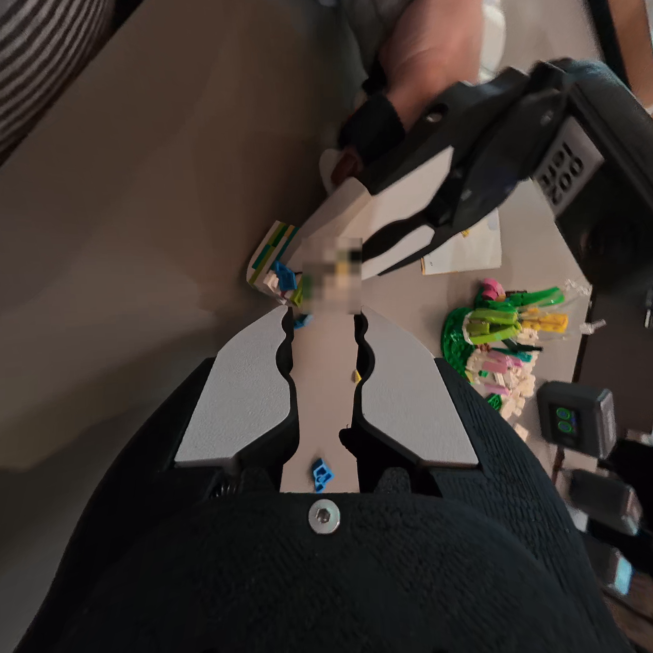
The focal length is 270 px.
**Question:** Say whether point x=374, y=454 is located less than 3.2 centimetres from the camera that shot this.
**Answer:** no

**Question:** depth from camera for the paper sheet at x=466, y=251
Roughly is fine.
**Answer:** 26 centimetres

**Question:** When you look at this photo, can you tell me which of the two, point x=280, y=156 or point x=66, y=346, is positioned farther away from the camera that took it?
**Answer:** point x=280, y=156

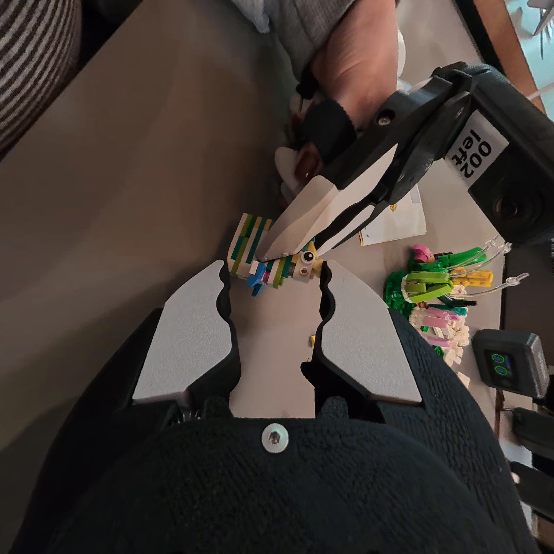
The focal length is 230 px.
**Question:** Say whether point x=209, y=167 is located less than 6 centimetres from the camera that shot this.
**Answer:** no

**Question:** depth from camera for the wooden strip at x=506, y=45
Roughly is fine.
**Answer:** 44 centimetres

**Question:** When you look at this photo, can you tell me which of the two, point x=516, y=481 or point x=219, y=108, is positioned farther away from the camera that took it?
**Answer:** point x=516, y=481

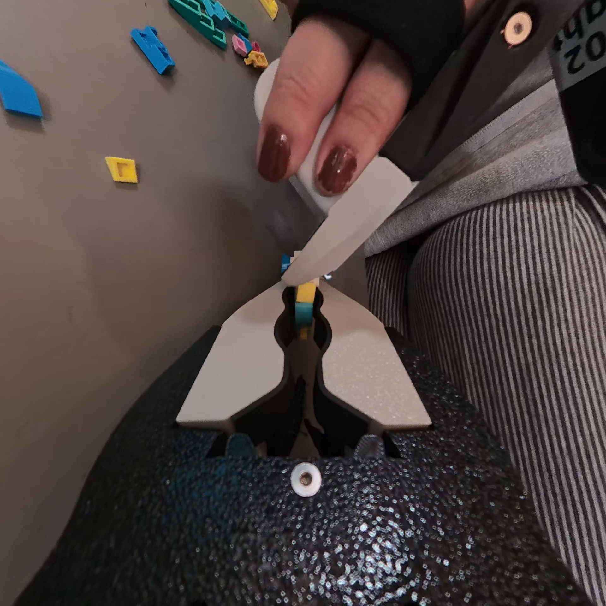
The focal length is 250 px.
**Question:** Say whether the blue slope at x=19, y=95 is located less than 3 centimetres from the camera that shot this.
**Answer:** no

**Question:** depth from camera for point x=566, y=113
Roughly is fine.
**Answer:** 12 centimetres

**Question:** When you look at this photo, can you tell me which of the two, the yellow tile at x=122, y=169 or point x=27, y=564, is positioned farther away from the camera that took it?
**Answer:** the yellow tile at x=122, y=169

